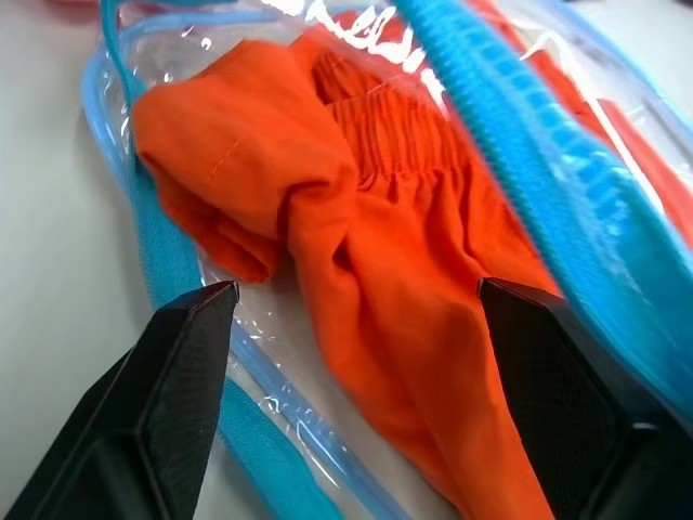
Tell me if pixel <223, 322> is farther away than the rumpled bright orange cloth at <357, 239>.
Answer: no
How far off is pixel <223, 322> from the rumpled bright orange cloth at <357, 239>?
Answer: ~45 millimeters
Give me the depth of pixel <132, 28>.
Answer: ~142 millimeters
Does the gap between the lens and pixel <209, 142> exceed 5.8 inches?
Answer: no
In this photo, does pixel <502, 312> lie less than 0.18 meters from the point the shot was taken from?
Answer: yes
